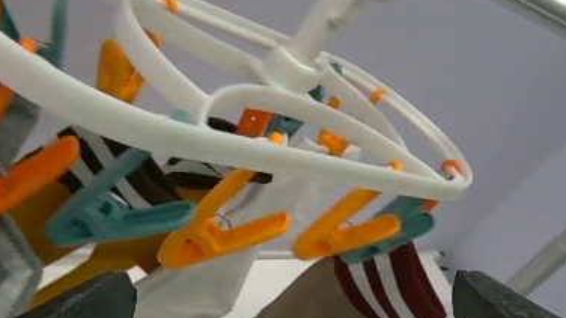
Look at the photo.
Would 20 centimeters of travel straight ahead put the fingertips further forward than the sock at 337,306?
A: Yes B: No
A
Is the gripper located right or left of the sock at 337,306 in the camera view?
A: right B: left
B
